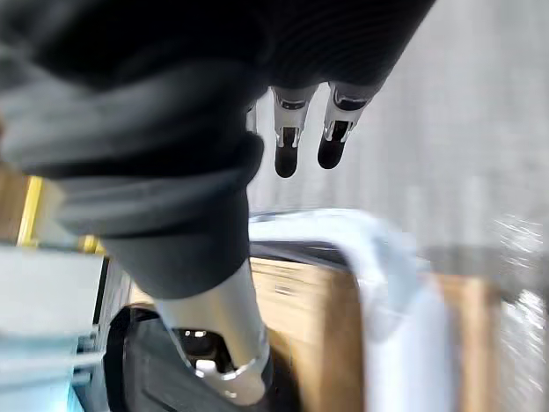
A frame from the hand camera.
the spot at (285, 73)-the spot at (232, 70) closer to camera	the spot at (232, 70)
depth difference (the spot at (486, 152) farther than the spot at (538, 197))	6.1 cm
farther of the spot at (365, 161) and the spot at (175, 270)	the spot at (365, 161)
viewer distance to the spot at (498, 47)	48.5 cm
